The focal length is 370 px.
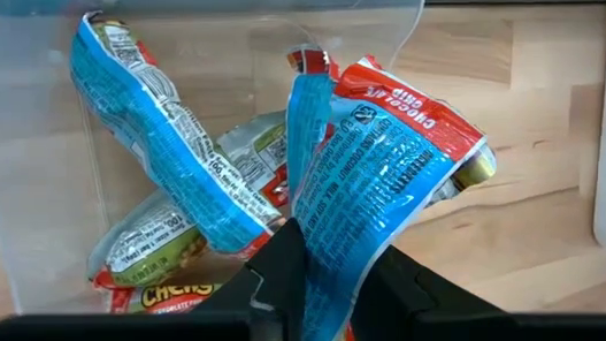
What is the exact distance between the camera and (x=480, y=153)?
3.11 inches

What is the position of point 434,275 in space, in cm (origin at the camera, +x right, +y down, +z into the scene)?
(2.5, 2.0, 7.1)

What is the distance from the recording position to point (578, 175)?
0.280 meters

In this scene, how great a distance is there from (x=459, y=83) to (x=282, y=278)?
0.663ft

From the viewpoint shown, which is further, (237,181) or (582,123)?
(582,123)

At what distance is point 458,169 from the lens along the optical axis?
81 mm

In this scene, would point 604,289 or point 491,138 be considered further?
point 604,289

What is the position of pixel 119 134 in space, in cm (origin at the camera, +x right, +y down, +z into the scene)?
(-7.8, -1.5, 15.5)

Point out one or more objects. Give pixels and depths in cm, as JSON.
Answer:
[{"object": "red-and-blue granola bar", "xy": [378, 177], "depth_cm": 8.0}]

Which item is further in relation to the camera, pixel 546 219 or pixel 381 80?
pixel 546 219

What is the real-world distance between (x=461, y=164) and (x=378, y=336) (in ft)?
0.129

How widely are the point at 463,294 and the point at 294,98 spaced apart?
111 millimetres

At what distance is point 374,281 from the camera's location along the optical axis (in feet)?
0.242

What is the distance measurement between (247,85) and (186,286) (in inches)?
4.04

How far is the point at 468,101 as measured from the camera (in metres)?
0.234

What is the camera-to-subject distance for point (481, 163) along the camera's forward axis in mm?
80

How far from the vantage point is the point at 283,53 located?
19.2cm

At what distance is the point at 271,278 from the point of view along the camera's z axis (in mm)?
69
